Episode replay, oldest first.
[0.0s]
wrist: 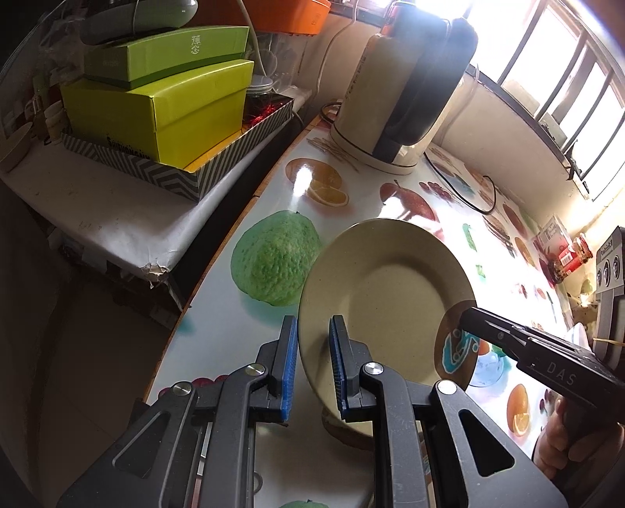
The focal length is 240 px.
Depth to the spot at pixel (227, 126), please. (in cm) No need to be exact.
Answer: 25 cm
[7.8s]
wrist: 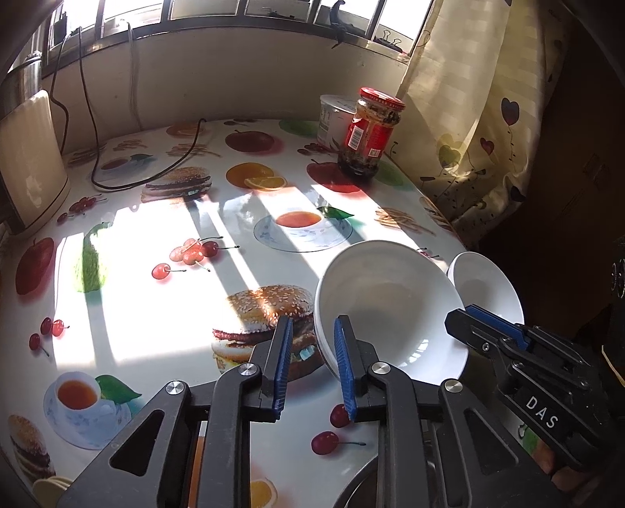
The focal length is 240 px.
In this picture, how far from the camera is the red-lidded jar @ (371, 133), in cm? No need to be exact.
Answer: 29 cm
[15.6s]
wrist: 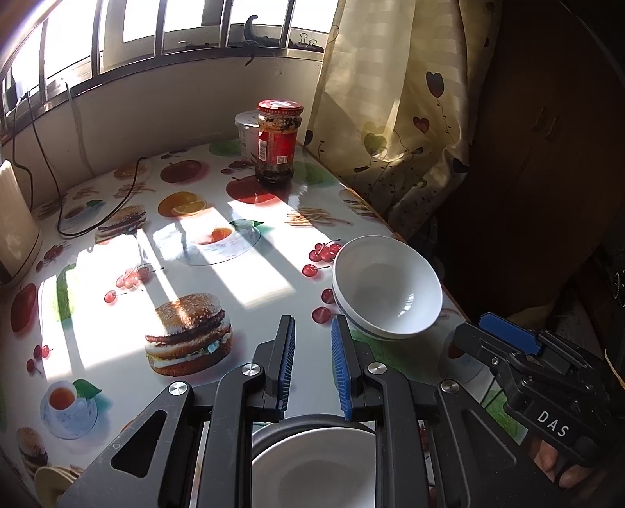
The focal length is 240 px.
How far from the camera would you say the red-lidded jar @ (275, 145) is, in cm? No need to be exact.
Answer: 32 cm
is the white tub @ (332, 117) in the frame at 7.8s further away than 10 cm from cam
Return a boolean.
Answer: true
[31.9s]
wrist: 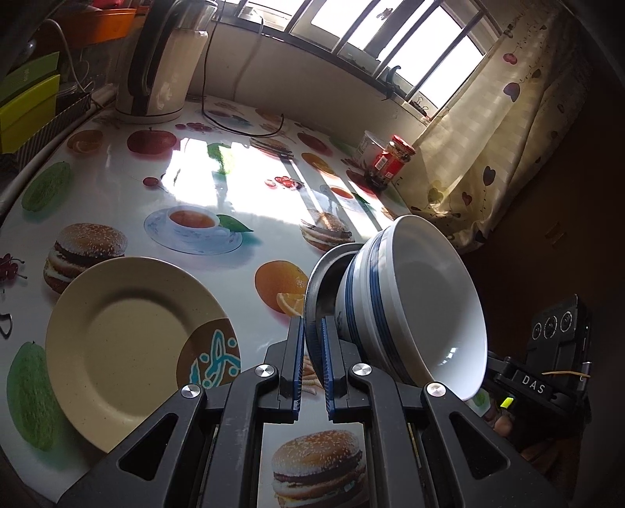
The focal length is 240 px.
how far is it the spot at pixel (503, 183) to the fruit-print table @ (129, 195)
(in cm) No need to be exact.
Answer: 84 cm
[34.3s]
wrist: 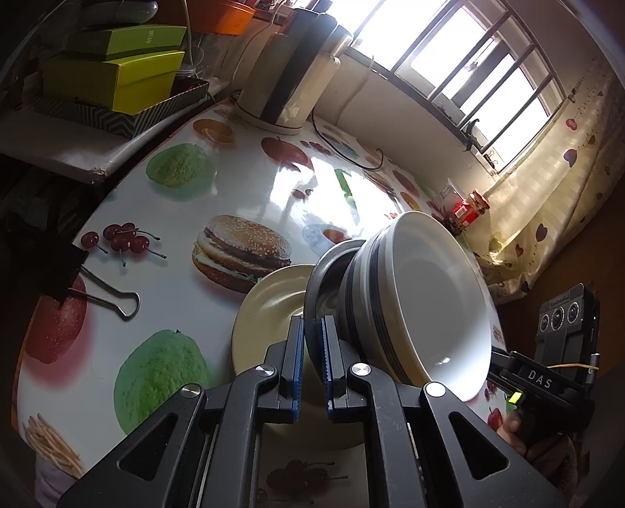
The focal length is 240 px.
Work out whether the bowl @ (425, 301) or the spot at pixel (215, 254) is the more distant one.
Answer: the spot at pixel (215, 254)
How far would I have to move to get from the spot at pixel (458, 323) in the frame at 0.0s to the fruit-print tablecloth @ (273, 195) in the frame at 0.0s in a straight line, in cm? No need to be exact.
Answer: 20 cm
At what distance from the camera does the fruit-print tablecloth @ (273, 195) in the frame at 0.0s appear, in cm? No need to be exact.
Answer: 23 cm
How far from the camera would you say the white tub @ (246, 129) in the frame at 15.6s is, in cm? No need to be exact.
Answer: 35 cm
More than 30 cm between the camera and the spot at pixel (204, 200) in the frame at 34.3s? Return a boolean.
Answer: false
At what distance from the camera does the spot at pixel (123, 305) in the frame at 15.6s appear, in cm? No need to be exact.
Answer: 20 cm
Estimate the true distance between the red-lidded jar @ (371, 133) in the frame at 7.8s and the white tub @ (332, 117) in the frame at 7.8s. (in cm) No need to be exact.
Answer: 9 cm
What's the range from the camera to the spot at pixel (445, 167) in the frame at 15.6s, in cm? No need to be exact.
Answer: 48 cm
